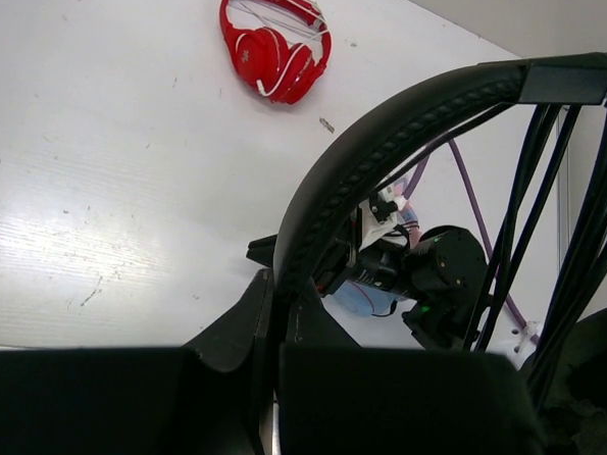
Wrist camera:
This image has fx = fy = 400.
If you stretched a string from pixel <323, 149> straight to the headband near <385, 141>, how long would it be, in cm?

It's about 55.4cm.

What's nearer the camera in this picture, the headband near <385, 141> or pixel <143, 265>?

The headband near <385, 141>, I think.

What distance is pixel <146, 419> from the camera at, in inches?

Somewhere near 1.3in.

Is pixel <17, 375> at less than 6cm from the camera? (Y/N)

Y.

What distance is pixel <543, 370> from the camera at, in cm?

Looks like 13.2cm.

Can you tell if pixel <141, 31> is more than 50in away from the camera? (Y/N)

N.

